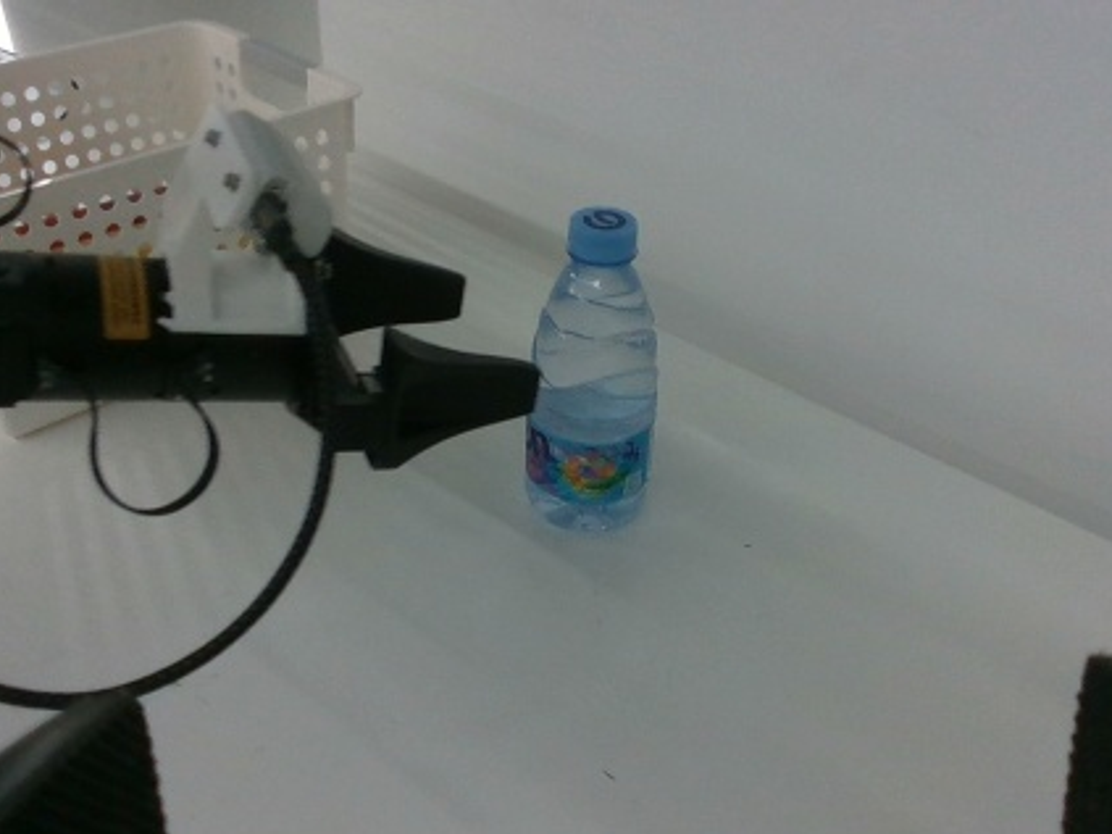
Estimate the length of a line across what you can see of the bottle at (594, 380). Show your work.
Physical size ≈ 16.6 cm
Opposite edges: (583, 530), (608, 207)
Size in pixels = √((608 - 583)² + (530 - 207)²) = 324 px
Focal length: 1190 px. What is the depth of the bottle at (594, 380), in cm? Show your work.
Distance = focal length × physical size / size in pixels = 1190 × 16.6 / 324 = 61.0 cm
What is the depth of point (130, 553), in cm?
58.7
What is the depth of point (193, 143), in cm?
42.6
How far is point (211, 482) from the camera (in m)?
0.64
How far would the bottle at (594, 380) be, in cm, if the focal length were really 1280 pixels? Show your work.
Distance = focal length × physical size / size in pixels = 1280 × 16.6 / 324 = 65.6 cm
